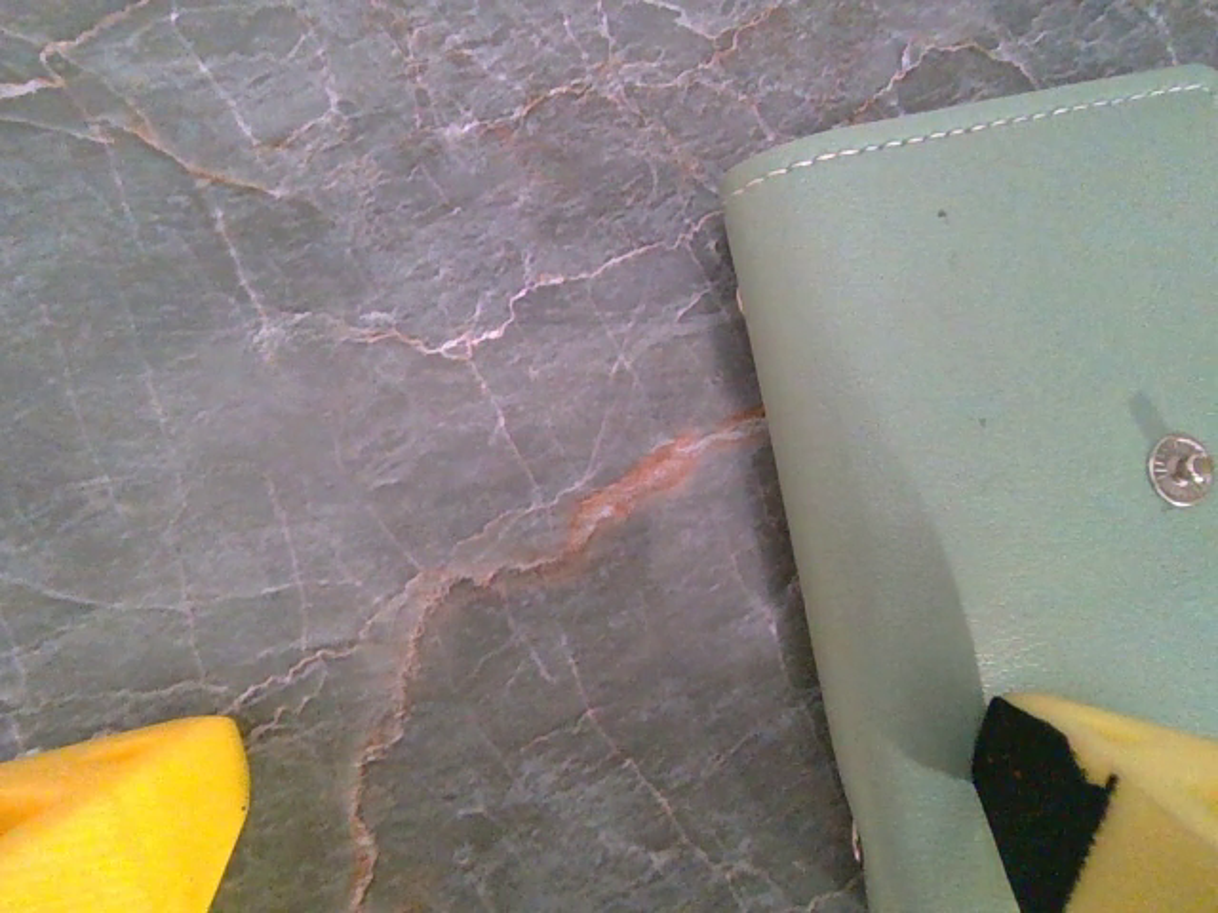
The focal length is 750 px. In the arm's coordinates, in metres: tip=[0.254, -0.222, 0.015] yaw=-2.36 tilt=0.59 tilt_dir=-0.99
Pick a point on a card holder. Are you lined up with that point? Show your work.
Card holder: at (971, 438)
Where the gripper would land: (603, 723)
Gap right in the image ≈ 0.044 m
Gap up in the image ≈ 0.036 m
Image right, in the arm's axes = (cos(yaw), sin(yaw)) = (cos(-2.36), sin(-2.36)) = (-0.710, -0.704)
Image up, in the arm's axes = (-sin(yaw), cos(yaw)) = (0.704, -0.710)
Move = gap right × image right + gap up × image up = 0.044 × (-0.710, -0.704) + 0.036 × (0.704, -0.710) = (-0.006, -0.057) m
Target = tip + move = (0.254, -0.222) + (-0.006, -0.057) = (0.248, -0.279) m
Distance to move = √((-0.006)² + (-0.057)²) = 0.057 m
Lined up (within 0.02 m)? 0.057 ≥ 0.02, so no
